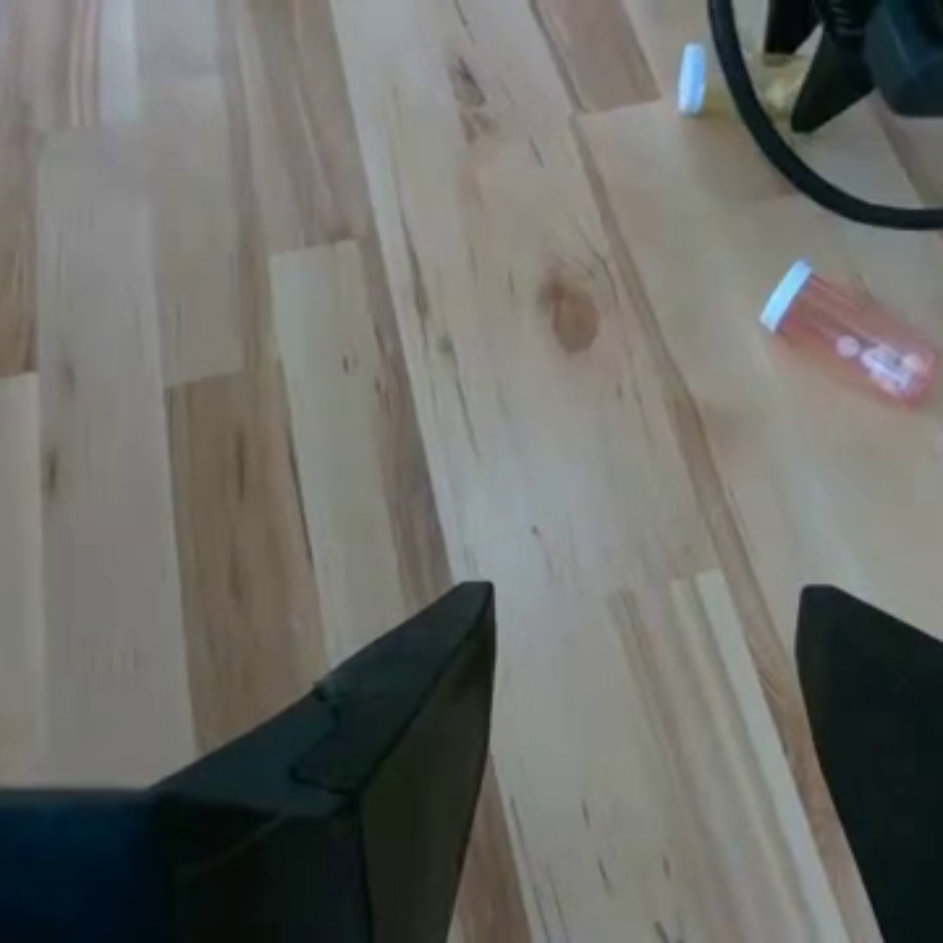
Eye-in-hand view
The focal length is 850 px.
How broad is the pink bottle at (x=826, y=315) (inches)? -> 1.2 inches
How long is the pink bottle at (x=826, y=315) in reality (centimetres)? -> 6.8 centimetres
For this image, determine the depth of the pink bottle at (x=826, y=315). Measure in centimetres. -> 31.5 centimetres
